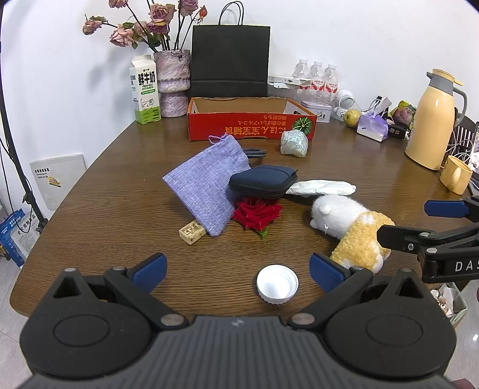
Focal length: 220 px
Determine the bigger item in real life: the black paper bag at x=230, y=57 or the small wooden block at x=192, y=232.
black paper bag

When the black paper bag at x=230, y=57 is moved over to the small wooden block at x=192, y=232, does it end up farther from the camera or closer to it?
closer

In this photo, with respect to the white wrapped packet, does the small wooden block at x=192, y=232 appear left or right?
left

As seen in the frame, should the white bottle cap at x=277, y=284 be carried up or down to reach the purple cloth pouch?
up

